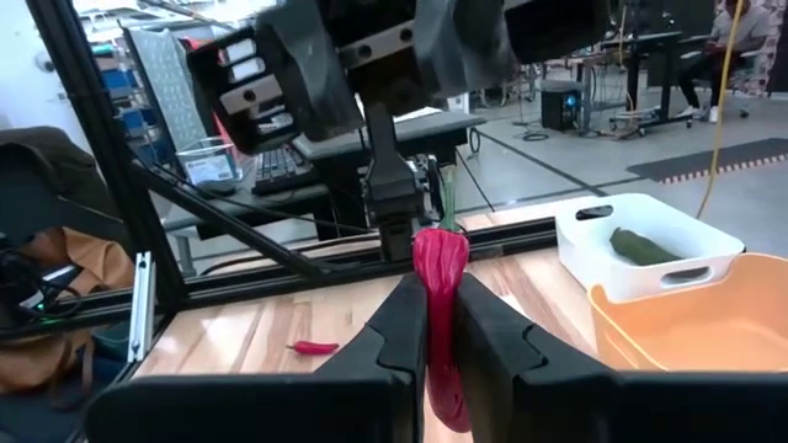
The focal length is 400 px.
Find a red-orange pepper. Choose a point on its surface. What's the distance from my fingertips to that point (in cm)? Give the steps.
Where the fingertips would meet: pixel (437, 292), depth ~ 10.9 cm
Red-orange pepper: pixel (441, 246), depth ~ 10.5 cm
Ahead = object depth - fingertip depth = 10.5 - 10.9 = -0.4 cm
Right of the fingertips ~ 0.1 cm
Down from the fingertips ~ -1.3 cm
Distance = sqrt(ahead**2 + right**2 + down**2) = sqrt((-0.4)**2 + 0.1**2 + (-1.3)**2) = 1.4 cm
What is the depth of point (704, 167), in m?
3.25
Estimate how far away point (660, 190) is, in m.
2.96
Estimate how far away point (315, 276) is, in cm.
62.8
